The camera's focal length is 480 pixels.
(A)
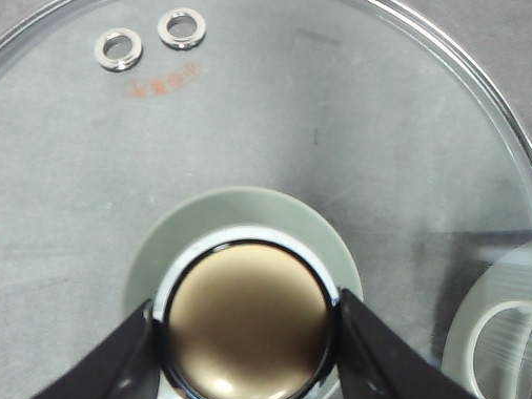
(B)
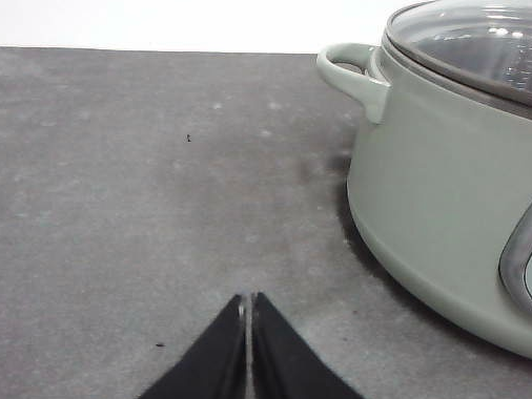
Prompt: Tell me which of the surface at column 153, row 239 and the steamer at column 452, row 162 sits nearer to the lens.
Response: Looks like the steamer at column 452, row 162.

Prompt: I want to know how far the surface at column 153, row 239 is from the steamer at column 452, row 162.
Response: About 20.4 cm, straight-line.

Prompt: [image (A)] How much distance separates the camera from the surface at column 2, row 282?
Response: About 38.9 cm.

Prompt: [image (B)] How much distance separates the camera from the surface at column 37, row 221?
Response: Roughly 34.5 cm from the viewpoint.

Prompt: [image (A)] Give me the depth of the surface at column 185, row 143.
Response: That's 43.3 cm.

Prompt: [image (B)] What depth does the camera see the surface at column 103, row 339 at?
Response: It's about 26.0 cm away.

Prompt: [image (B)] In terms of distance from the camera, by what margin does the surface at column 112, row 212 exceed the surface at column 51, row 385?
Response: By about 12.2 cm.

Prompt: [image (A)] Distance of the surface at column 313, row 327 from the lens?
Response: Looks like 11.0 cm.

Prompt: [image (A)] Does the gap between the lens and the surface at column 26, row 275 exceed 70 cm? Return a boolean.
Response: false

